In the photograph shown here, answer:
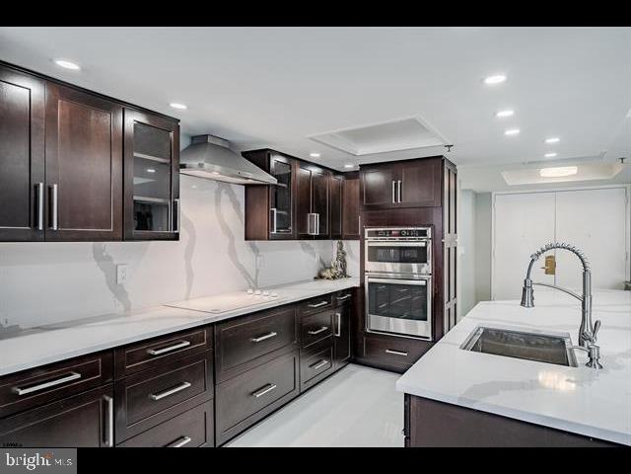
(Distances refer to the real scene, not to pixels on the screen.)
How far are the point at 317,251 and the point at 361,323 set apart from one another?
1.08 metres

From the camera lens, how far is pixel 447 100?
209 cm

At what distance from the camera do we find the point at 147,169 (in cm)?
229

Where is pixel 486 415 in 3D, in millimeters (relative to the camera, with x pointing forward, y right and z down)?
(1189, 553, 576)

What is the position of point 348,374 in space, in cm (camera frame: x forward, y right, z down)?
(379, 34, 142)

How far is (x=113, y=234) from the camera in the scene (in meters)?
2.08

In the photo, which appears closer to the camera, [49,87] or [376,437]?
[49,87]

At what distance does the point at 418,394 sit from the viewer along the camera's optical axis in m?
1.28

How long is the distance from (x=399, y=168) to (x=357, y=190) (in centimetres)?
74

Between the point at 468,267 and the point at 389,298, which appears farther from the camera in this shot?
the point at 468,267

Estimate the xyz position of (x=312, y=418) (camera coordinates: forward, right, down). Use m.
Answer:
(2.85, -0.03, 1.40)

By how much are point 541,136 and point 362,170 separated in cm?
172

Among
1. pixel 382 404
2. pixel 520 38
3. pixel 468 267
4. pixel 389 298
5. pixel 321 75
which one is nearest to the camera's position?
pixel 520 38

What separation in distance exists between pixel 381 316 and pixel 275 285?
3.88ft

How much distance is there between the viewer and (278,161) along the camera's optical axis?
3.40 meters

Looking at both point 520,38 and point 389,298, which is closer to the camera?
point 520,38

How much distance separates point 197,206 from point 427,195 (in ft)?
7.22

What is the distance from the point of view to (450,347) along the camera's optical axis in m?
1.75

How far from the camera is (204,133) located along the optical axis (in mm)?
2842

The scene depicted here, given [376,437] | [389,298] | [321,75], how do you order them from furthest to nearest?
[389,298], [376,437], [321,75]

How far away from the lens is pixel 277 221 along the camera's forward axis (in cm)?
341

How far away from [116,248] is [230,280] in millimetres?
1112

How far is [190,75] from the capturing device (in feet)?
5.86
